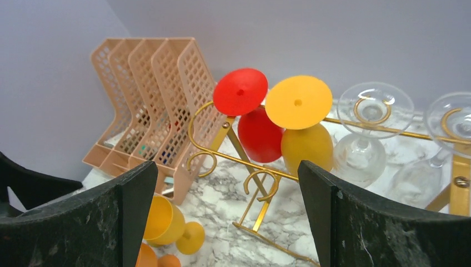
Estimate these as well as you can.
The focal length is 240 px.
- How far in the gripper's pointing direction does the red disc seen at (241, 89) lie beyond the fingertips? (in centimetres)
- That'd be 16.7 cm.
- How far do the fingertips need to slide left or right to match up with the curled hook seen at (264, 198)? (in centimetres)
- About 6.1 cm to the right, I think.
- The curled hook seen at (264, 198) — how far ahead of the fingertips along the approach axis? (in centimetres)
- About 13.5 cm, forward only.
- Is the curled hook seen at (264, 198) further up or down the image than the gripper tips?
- In the image, the curled hook seen at (264, 198) appears further down.
